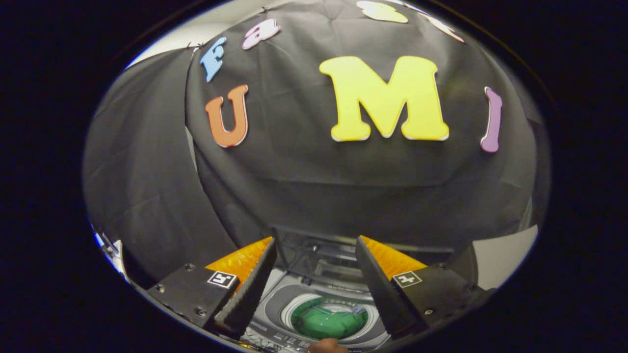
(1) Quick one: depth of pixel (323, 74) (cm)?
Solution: roughly 38.0 cm
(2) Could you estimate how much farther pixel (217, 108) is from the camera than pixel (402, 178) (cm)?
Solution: roughly 12.8 cm
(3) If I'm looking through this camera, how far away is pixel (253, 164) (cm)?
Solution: roughly 64.9 cm
